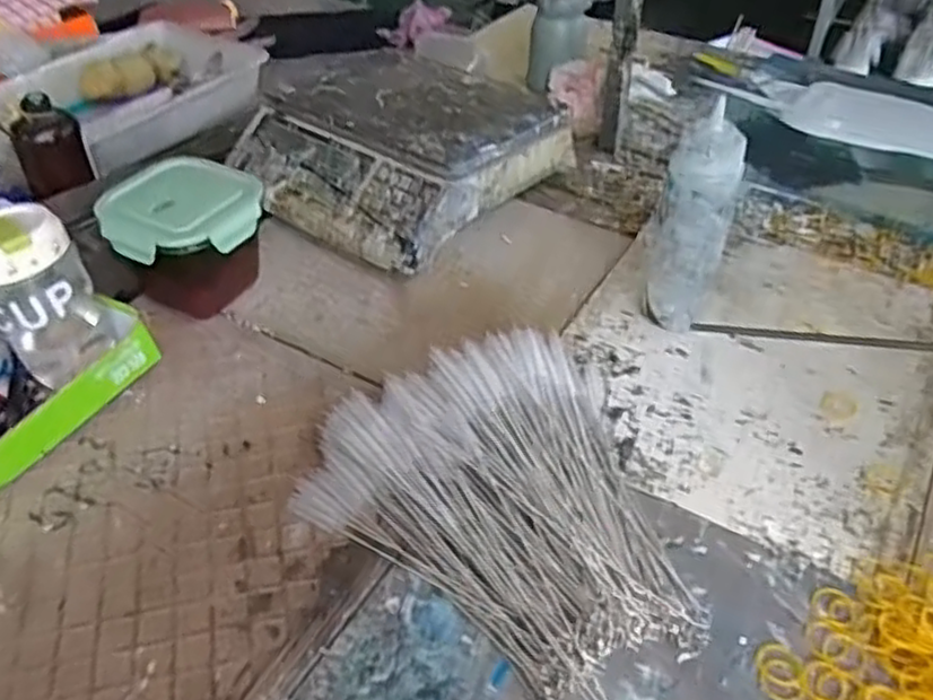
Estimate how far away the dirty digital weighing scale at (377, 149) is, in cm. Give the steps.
Opposite edges: (227, 162), (569, 162)
Actual size: about 39.6 cm
Size in the image = 569 - 227 = 342 px
Focal length: about 790 px
Depth = focal length * actual size / size in the image = 790 * 39.6 / 342 = 91.5 cm
